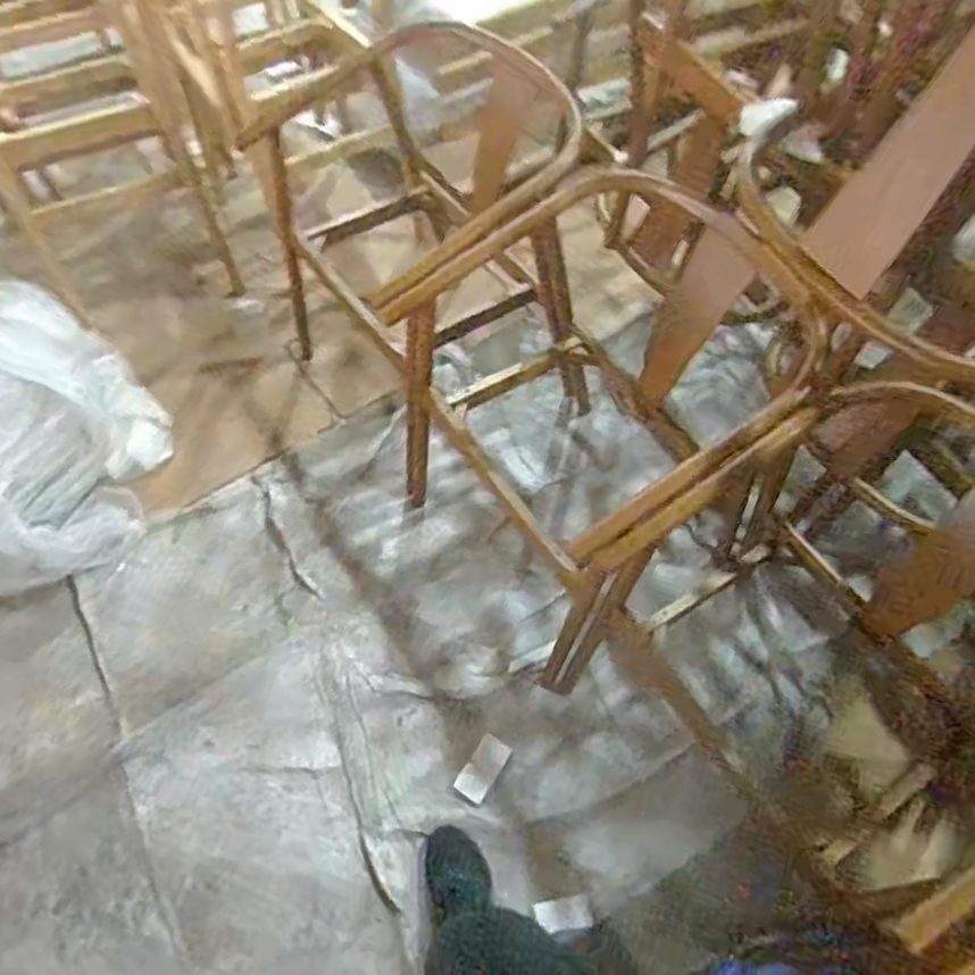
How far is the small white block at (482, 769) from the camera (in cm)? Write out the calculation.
Edge pixels: (501, 741), (463, 798)
Physical span ≈ 13.1 cm
Span in pixels = √((501 - 463)² + (798 - 741)²) = 69 px
Focal length ≈ 730 px
Distance = focal length × physical span / span in pixels = 730 × 13.1 / 69 = 138.6 cm
